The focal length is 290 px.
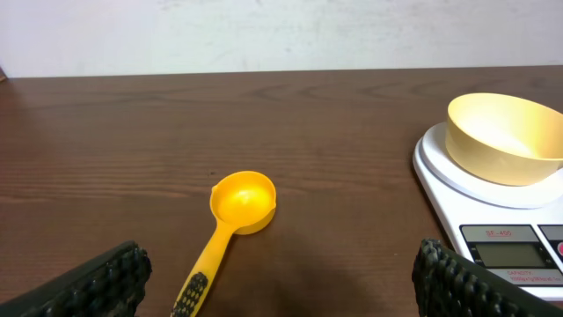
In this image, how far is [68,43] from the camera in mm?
545

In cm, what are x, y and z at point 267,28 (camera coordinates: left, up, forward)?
(3.1, 24.7, 54.2)

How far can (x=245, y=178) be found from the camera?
0.984 ft

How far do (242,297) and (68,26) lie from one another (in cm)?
59.2

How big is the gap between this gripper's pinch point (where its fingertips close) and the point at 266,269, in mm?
169

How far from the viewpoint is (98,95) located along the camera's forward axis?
51.8 centimetres

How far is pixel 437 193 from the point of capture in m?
0.290

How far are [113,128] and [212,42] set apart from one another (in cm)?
24.8

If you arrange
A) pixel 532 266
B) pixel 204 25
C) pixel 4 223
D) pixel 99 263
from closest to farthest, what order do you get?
pixel 99 263
pixel 532 266
pixel 4 223
pixel 204 25

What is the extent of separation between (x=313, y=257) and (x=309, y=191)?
83 mm

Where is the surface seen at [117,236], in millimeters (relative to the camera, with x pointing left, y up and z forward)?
(164, -77, 279)

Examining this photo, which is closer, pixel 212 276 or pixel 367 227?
pixel 212 276

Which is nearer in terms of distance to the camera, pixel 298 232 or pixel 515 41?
pixel 298 232

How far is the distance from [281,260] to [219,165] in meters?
0.155

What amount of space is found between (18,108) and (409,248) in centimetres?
63.4

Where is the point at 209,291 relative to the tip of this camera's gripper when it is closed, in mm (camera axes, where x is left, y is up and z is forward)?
(61, -76, 141)

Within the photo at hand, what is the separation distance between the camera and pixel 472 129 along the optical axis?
323 millimetres

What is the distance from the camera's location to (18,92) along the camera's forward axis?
53.2 centimetres

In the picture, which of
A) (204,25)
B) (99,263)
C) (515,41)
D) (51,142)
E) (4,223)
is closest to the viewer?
(99,263)

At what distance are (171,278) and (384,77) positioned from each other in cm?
51.0

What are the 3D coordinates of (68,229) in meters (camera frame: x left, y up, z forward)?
(0.218, -0.072, 0.285)

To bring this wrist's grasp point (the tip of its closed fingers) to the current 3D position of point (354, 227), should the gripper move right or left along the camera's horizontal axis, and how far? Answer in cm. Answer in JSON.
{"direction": "right", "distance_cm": 7.1}

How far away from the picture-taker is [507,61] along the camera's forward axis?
607 millimetres

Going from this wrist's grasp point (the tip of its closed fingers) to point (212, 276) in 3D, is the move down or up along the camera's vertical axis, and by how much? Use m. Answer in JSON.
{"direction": "down", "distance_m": 0.064}

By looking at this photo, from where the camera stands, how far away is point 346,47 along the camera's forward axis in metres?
0.570

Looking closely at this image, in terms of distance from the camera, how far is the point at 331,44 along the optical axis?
0.565 m

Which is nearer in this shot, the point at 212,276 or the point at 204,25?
the point at 212,276
